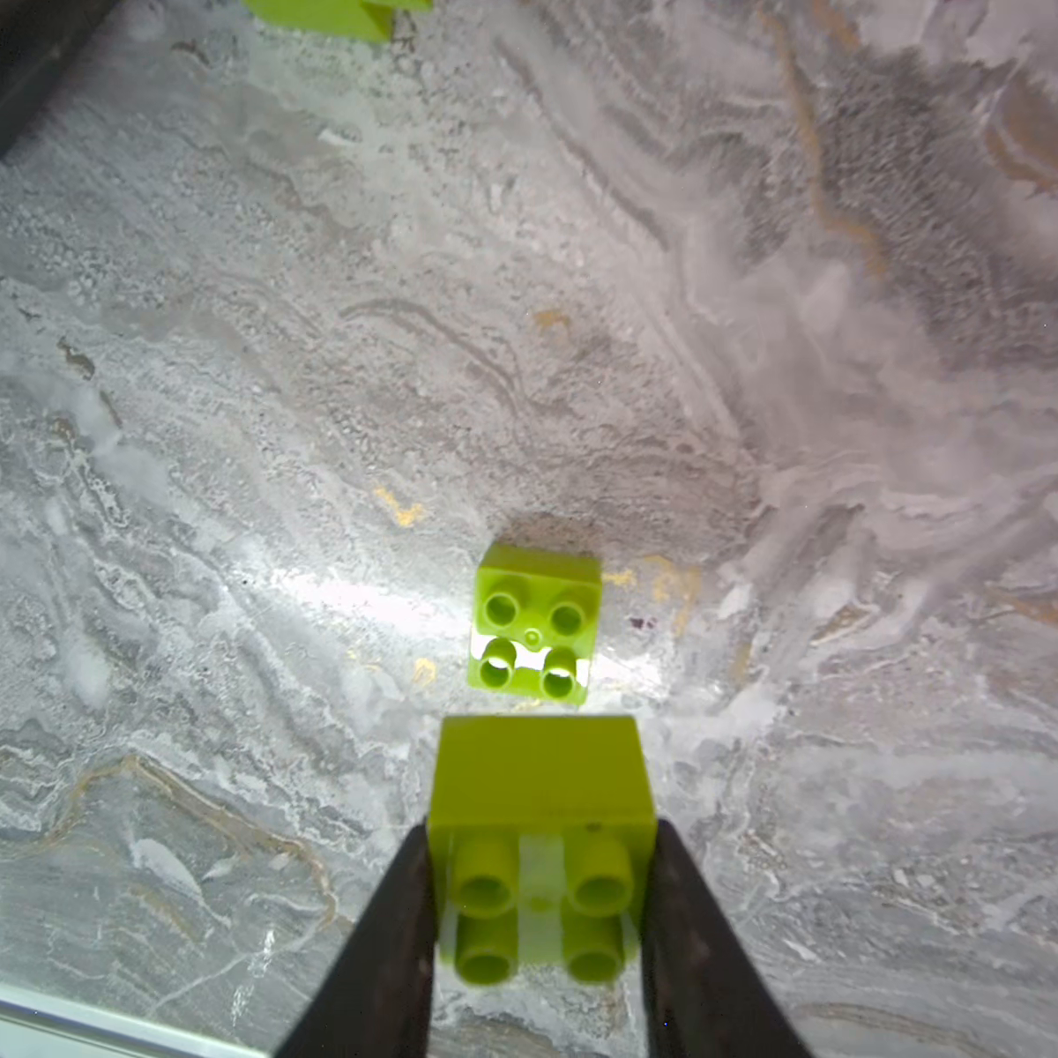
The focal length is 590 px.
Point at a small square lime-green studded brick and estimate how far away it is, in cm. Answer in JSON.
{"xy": [540, 824], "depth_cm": 8.1}
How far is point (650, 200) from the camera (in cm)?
14.3
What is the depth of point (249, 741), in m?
0.19
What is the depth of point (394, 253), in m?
0.15
